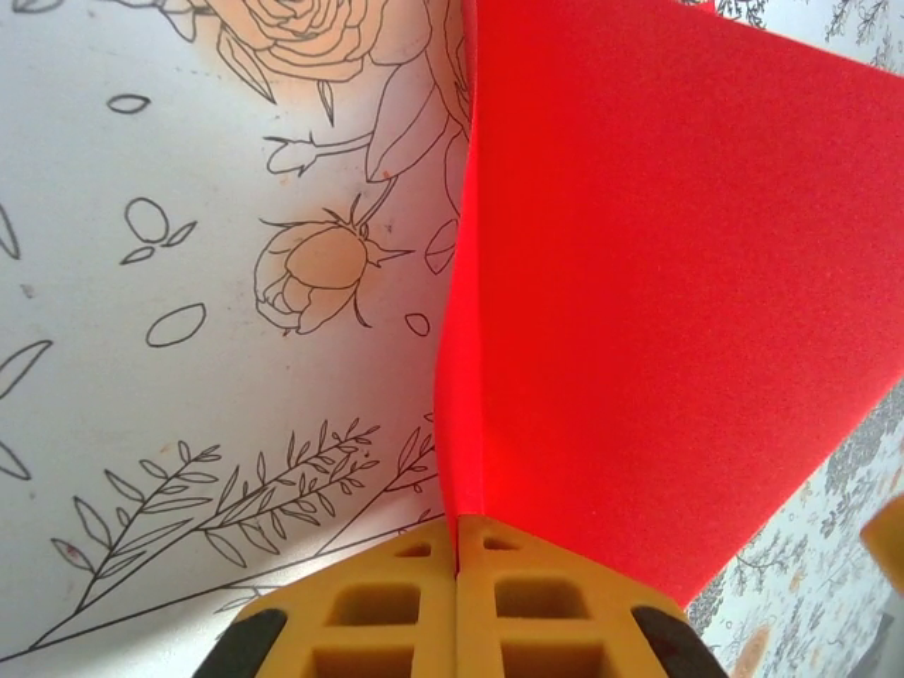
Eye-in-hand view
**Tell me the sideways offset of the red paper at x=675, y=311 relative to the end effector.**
Right by 0.038 m.

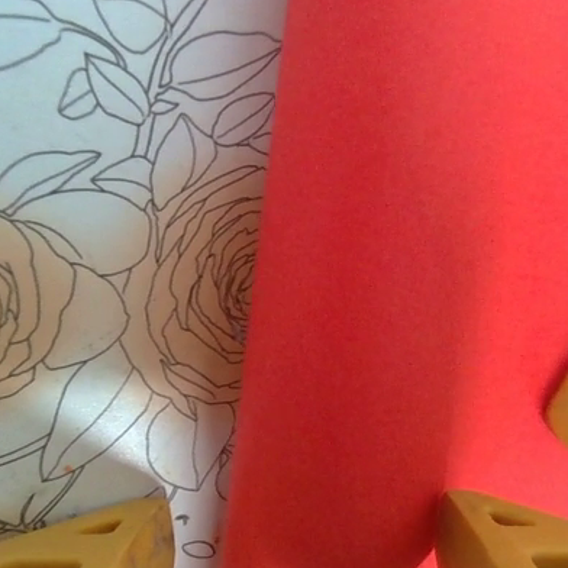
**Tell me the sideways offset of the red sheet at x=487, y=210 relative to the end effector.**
Right by 0.026 m.

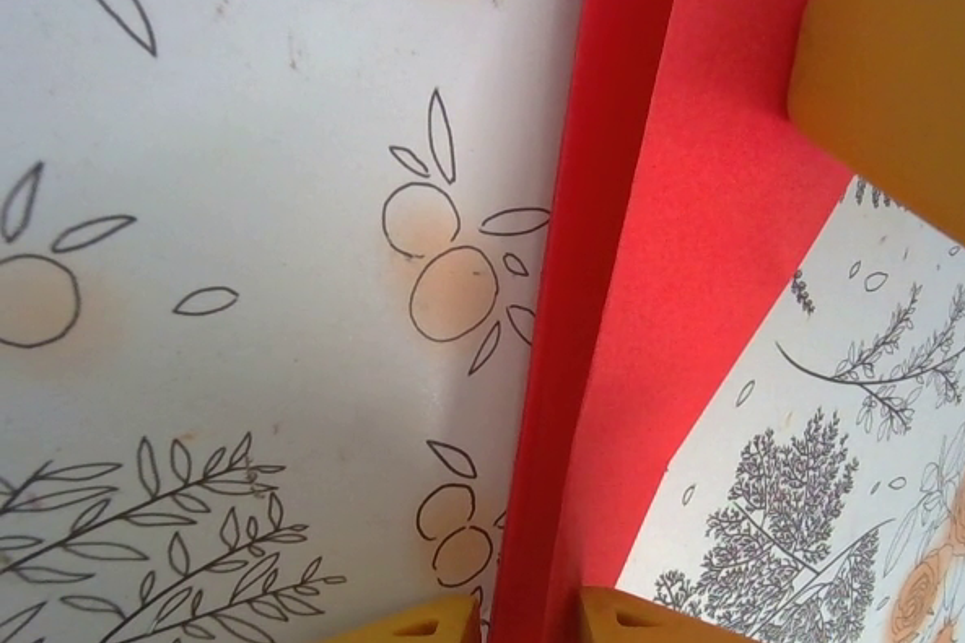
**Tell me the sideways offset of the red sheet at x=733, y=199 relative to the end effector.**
Right by 0.031 m.

